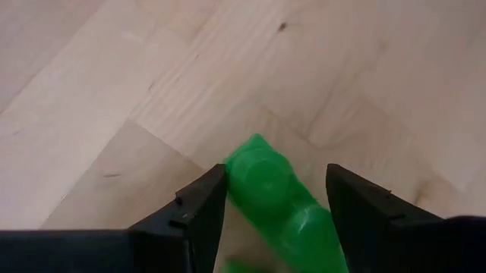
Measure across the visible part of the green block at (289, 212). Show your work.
True size ≈ 2.7 cm
Edge pixels: (262, 235), (310, 195)
Apparent size = √((310 - 262)² + (235 - 195)²) = 62 px
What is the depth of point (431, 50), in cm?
14.3
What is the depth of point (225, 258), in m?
0.12
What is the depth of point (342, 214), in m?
0.09
